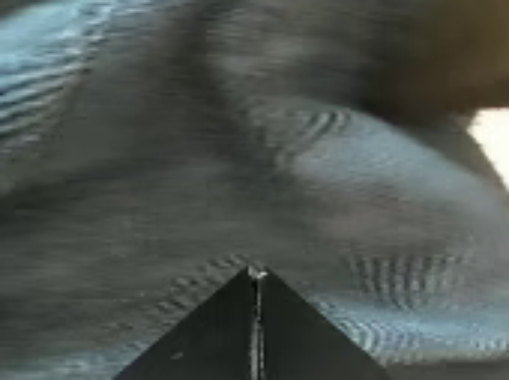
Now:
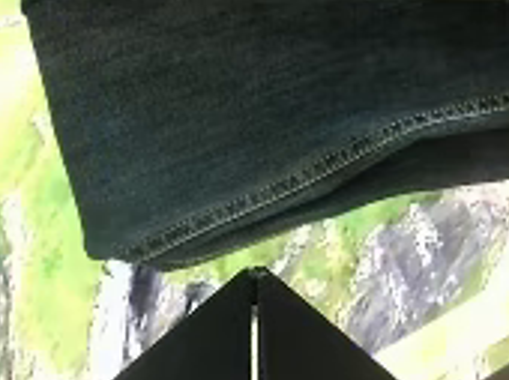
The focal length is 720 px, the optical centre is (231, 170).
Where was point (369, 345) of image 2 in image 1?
out of view
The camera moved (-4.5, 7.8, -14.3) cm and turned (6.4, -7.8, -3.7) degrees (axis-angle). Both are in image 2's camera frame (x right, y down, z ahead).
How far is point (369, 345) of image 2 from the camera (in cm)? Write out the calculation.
Match in image 1: out of view, so can't triangulate
Estimated depth ≈ 41.0 cm
